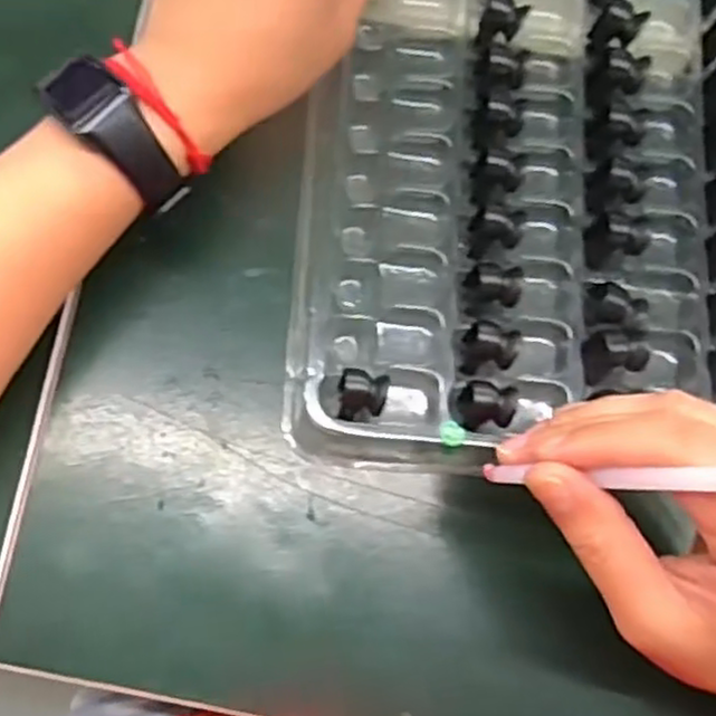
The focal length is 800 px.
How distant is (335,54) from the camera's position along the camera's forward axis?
31.4cm

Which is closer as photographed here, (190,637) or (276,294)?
(190,637)

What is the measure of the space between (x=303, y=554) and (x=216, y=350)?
0.091m

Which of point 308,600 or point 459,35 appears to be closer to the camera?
point 308,600

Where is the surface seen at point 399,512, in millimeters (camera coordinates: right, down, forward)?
(15, 62, 316)

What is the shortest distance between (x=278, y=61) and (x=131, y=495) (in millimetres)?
173

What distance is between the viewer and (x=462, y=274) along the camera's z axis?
1.071 feet

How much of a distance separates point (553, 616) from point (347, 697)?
3.39 inches

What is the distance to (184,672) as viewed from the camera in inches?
11.62

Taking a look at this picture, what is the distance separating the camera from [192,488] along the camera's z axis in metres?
0.310

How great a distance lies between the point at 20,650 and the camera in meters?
0.288

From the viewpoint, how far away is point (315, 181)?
348 millimetres

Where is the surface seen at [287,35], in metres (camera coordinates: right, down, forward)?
(-0.027, -0.114, 0.291)

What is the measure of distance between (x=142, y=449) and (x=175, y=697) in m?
0.097

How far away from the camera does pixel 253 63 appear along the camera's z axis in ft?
0.956

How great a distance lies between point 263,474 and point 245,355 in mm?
50

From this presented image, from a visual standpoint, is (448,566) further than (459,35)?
No

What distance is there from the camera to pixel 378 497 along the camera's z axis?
318 mm

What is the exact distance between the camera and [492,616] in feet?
1.017

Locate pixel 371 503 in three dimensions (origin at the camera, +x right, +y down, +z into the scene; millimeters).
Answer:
(4, 59, 317)

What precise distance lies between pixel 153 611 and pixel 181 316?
12.1 centimetres
